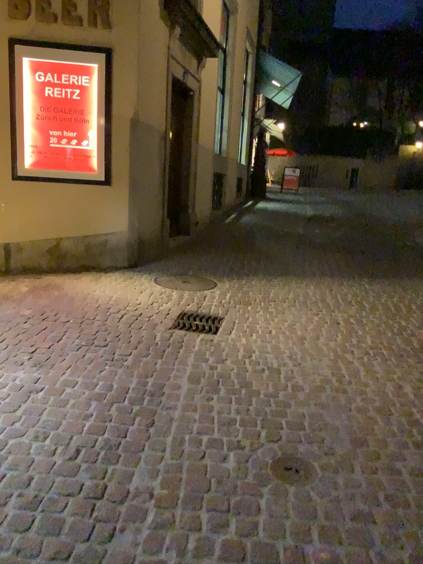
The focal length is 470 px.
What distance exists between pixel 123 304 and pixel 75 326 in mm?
711

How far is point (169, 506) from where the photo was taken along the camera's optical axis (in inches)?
71.0

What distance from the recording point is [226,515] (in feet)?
5.82

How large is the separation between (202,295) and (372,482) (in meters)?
2.91

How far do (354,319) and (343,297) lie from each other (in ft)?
2.29

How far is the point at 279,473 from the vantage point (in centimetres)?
203

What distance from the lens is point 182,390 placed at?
2.74 meters

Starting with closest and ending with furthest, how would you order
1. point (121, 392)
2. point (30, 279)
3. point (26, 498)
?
point (26, 498) < point (121, 392) < point (30, 279)

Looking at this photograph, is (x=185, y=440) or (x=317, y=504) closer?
(x=317, y=504)

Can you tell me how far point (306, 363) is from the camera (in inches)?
126

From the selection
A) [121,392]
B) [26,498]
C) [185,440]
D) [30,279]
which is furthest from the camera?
[30,279]

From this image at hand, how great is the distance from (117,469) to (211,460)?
1.37 ft

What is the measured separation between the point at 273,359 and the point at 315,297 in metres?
1.72

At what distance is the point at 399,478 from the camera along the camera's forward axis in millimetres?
2027

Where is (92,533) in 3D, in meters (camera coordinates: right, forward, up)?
(-0.41, 1.64, -0.90)

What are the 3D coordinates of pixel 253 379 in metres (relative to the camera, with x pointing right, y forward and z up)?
(0.27, 2.93, -0.65)

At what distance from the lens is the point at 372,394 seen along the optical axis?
109 inches

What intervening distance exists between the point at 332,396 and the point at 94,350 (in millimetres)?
1583

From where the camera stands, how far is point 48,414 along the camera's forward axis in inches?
92.2

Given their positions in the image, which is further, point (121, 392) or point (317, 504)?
point (121, 392)

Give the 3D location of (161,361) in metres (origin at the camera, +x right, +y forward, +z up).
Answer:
(-0.33, 3.12, -0.57)

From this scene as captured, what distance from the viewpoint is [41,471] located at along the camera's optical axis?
192 cm

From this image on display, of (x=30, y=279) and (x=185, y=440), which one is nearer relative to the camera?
(x=185, y=440)
